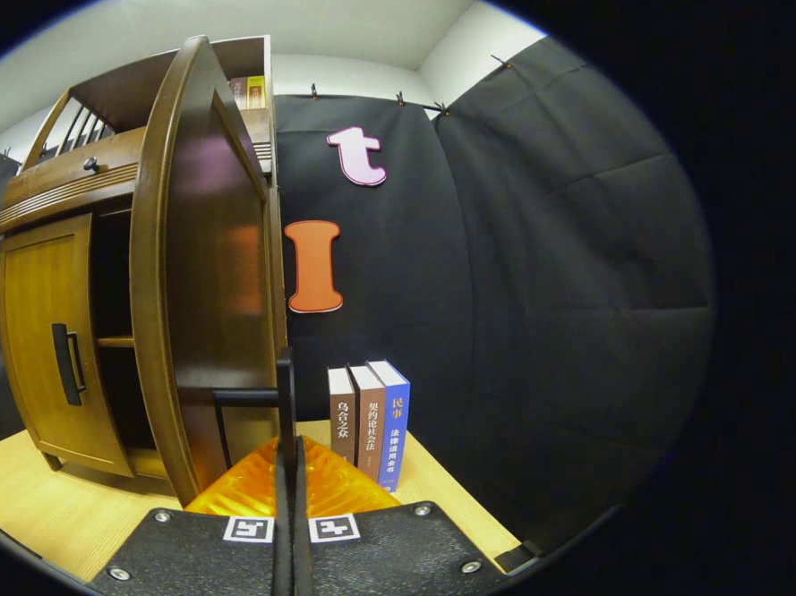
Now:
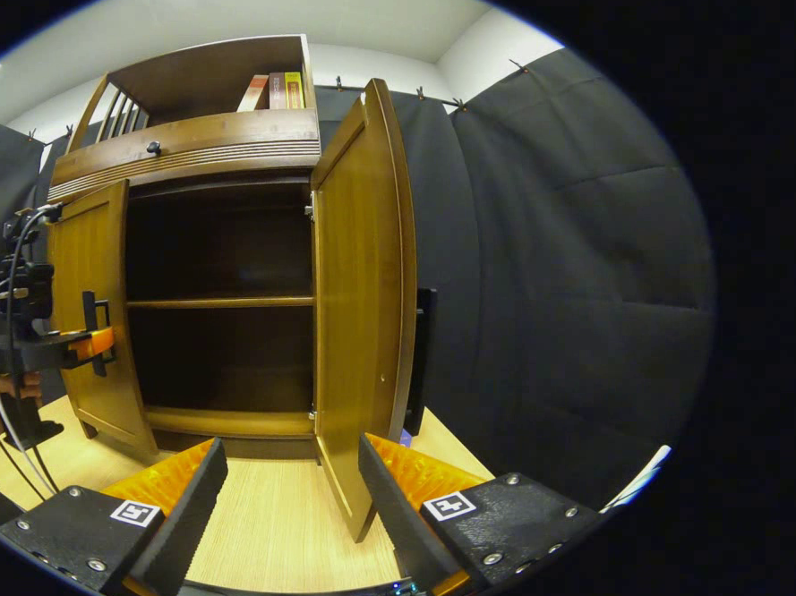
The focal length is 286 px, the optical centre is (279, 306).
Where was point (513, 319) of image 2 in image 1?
[508, 335]
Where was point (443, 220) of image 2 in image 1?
[428, 232]
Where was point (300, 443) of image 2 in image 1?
hidden
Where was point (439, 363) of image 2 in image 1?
[429, 387]
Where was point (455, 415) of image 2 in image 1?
[441, 440]
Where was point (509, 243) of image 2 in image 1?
[501, 253]
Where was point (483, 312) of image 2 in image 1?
[475, 330]
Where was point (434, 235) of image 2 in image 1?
[419, 249]
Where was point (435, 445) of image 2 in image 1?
[424, 484]
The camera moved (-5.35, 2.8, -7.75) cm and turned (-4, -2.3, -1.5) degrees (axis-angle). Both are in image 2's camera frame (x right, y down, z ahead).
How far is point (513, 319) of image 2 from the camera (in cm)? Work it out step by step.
Same point in image 1: (508, 335)
Lens distortion: too large to triangulate
Depth by eye ~ 82.0 cm
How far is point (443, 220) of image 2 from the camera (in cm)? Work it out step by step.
Same point in image 1: (428, 232)
Lens distortion: too large to triangulate
Depth by eye ~ 88.3 cm
